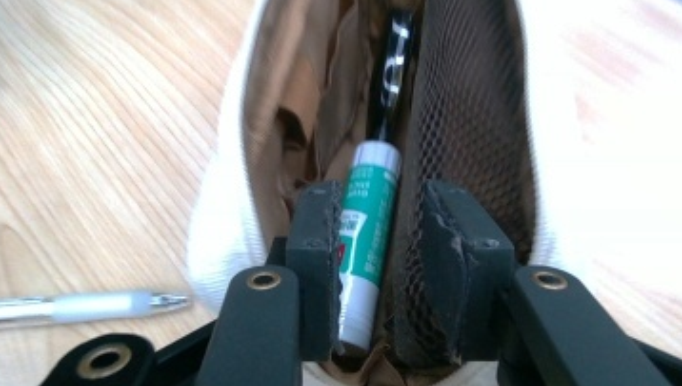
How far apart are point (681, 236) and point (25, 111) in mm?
361

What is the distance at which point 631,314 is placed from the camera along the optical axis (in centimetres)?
18.6

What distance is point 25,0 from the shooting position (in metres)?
0.286

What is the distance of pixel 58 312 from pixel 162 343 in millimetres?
43

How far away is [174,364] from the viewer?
6.5cm

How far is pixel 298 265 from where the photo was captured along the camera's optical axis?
2.97 inches

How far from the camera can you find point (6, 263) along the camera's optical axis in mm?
187

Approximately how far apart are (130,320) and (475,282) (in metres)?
0.156

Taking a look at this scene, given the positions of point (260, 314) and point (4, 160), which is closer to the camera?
point (260, 314)

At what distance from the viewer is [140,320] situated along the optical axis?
0.577 feet

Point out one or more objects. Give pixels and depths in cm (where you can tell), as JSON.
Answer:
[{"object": "translucent pen", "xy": [50, 308], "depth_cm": 16.8}, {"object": "green-and-white glue stick", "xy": [366, 238]}]

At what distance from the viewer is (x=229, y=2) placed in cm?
29.5

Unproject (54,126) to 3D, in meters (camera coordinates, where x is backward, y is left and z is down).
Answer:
(-0.229, 0.158, -0.037)

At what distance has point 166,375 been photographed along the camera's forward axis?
6.4cm

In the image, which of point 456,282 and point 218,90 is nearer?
point 456,282

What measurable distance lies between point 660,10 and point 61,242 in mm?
433

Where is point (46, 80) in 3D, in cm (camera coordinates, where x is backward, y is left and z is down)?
(-24.7, 17.5, -6.7)

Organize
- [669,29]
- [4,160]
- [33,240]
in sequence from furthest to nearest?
[669,29] > [4,160] > [33,240]
